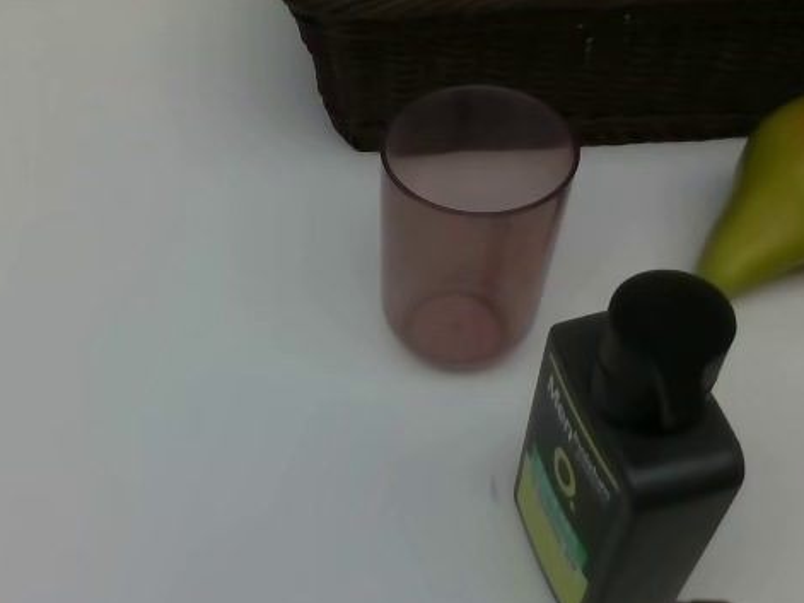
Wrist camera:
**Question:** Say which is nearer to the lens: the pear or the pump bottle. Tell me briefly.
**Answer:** The pump bottle is nearer.

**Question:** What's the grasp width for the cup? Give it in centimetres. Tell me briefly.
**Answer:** Approximately 6.2 centimeters.

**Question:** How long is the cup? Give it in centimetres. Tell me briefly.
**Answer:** 10.5 centimeters or so.

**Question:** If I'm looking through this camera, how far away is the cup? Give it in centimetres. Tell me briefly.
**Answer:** About 33.7 centimeters.

